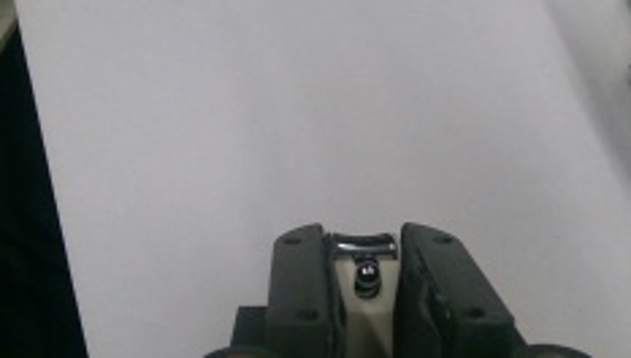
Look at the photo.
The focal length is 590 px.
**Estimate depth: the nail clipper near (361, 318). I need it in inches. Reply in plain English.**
The depth at the nail clipper near (361, 318) is 3.6 inches.

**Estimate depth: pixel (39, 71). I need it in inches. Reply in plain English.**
The depth at pixel (39, 71) is 6.6 inches.

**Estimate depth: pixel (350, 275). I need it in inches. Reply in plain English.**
The depth at pixel (350, 275) is 3.7 inches.

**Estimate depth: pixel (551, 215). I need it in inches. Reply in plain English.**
The depth at pixel (551, 215) is 6.0 inches.

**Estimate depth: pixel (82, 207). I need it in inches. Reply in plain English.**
The depth at pixel (82, 207) is 6.1 inches.

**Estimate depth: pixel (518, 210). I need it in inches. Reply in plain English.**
The depth at pixel (518, 210) is 6.1 inches.

